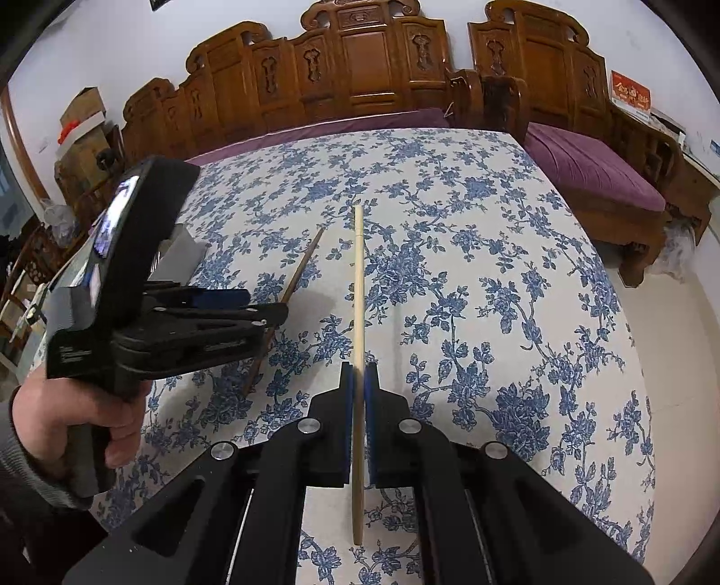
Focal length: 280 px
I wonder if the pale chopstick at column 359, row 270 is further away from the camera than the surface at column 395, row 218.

No

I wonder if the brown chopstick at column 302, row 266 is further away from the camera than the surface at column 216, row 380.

Yes

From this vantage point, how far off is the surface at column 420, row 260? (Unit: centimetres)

26.7 centimetres

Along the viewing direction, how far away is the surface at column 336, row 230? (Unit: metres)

0.317 metres

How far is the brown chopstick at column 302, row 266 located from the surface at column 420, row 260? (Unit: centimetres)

12.2 centimetres

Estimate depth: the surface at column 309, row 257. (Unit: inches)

11.7 inches

